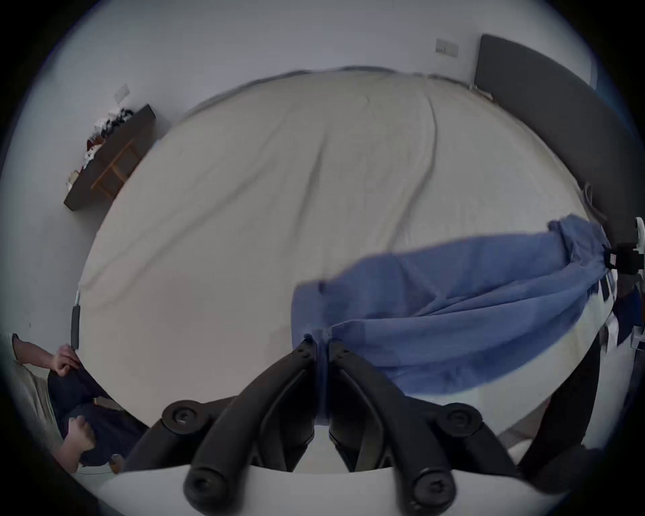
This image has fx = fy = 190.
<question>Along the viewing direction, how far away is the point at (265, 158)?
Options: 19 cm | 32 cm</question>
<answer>32 cm</answer>
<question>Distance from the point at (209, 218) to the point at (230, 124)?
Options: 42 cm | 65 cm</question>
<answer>42 cm</answer>
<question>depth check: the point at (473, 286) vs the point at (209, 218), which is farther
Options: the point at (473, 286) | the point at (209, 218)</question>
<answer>the point at (209, 218)</answer>
